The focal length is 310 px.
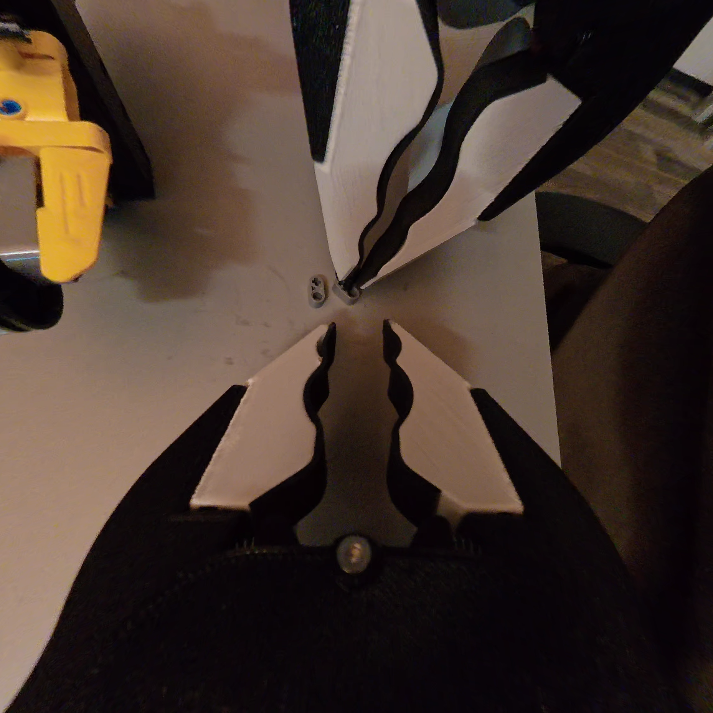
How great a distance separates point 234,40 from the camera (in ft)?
0.687

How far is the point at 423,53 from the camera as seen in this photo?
74 mm

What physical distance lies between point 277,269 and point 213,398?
0.075 m

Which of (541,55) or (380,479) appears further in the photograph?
(380,479)

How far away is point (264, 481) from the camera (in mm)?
68

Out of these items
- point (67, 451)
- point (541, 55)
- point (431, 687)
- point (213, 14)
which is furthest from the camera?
point (213, 14)

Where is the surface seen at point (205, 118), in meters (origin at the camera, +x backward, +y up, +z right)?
(-0.186, 0.141, -0.089)

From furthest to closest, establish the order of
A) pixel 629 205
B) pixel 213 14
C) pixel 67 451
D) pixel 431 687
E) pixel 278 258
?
pixel 629 205
pixel 213 14
pixel 278 258
pixel 67 451
pixel 431 687

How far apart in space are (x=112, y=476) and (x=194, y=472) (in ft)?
0.277

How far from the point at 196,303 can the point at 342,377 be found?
80 millimetres

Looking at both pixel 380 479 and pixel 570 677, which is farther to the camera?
pixel 380 479

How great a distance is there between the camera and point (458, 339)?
0.607 ft

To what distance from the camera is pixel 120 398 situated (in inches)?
5.23

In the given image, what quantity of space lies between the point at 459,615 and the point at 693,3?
129mm

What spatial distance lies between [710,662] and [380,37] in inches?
9.93

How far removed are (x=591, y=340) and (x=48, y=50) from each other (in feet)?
0.920

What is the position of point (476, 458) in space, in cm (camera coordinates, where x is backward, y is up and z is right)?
(-7.3, -2.4, 2.8)

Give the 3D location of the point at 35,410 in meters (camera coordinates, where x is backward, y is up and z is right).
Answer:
(-0.124, -0.022, -0.127)

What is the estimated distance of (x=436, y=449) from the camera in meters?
0.075

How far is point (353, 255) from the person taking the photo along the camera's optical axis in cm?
13.1

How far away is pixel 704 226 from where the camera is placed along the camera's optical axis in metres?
0.174

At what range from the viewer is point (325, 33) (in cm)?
7.1

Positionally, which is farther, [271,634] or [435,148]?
[435,148]
